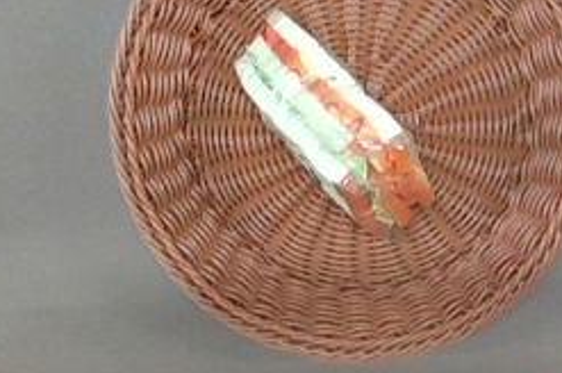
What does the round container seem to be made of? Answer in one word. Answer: Wicker
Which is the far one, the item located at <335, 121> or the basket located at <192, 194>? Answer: Probably the basket.
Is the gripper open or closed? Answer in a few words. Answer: No gripper is visible.
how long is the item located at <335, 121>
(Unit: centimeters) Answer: 13.9 cm end to end.
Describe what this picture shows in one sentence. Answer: A round brown woven basket on a grey surface holds a single clear-wrapped item coloured white, green and orange-red.
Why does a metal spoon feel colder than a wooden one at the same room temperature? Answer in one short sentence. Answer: Metal conducts heat away from your hand faster than wood does.
